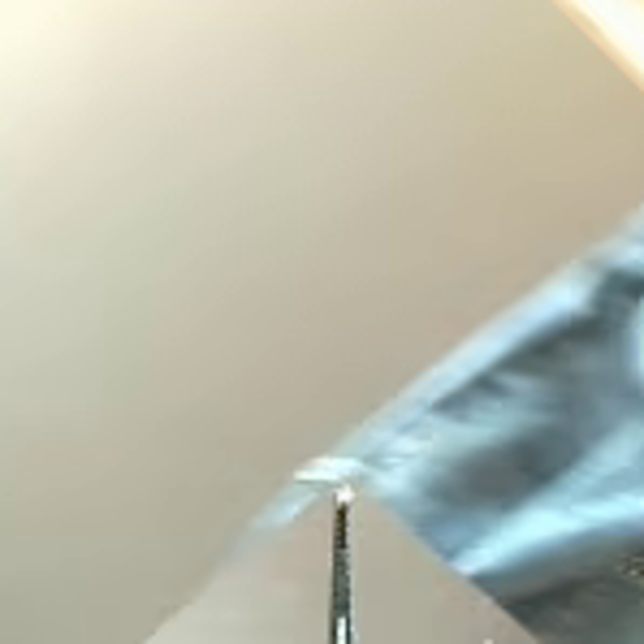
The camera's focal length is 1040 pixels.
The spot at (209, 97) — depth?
533 mm.
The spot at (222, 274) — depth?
491 mm.
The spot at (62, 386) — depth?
464 mm.
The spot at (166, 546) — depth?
437 mm.
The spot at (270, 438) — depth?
458 mm.
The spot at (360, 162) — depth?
520 mm.
